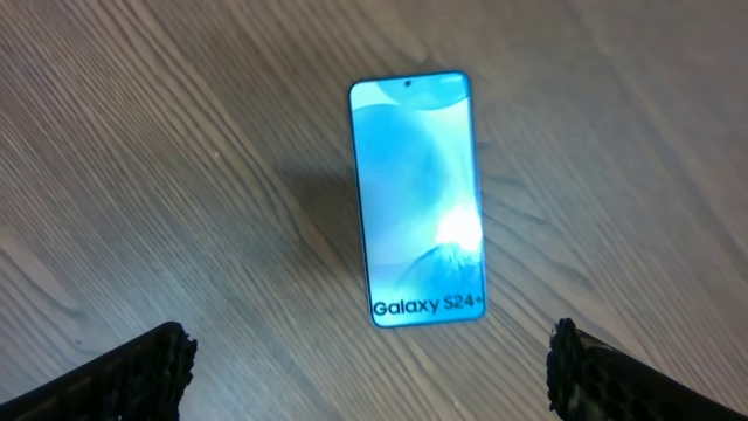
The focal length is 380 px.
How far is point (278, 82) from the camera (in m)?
0.24
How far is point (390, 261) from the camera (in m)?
0.24
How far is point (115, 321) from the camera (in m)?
0.26
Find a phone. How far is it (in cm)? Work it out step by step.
Pixel: (411, 110)
Endpoints: (408, 76), (430, 323)
Apparent size = √((430 − 408)² + (323 − 76)²) = 248 px
Physical size ≈ 15.6 cm
Distance = focal length × physical size / apparent size = 380 × 15.6 / 248 = 23.9 cm
